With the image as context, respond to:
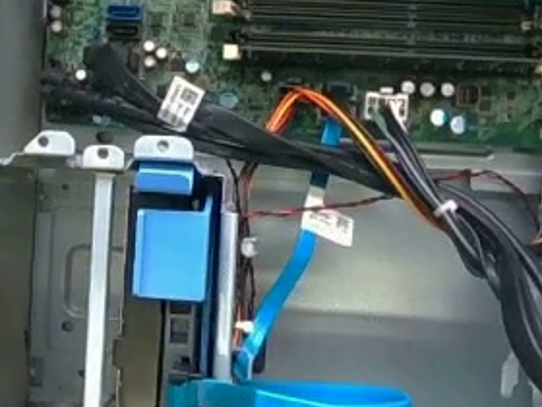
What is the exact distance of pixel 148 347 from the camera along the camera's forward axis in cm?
23.1

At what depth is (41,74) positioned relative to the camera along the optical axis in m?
0.334

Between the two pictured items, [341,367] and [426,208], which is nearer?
[426,208]

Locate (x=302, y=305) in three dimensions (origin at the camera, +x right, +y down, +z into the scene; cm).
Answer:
(1.5, 5.0, 38.6)

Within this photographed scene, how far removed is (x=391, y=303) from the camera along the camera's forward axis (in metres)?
0.387

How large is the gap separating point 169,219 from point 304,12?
16.7 cm

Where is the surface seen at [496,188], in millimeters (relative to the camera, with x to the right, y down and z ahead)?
(106, -7, 375)

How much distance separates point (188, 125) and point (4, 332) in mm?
125

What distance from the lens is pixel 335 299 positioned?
38.7cm

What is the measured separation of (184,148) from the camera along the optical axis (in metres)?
0.222

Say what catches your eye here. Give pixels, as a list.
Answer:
- blue flat cable [289,396]

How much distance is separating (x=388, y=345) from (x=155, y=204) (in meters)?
0.197

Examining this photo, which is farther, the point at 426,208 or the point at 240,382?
the point at 426,208

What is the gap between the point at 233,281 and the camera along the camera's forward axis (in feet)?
0.784

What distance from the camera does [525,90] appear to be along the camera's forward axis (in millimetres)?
368

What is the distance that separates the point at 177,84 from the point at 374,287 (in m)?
0.157

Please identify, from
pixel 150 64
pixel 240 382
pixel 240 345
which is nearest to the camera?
pixel 240 382

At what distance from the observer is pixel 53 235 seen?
14.86 inches
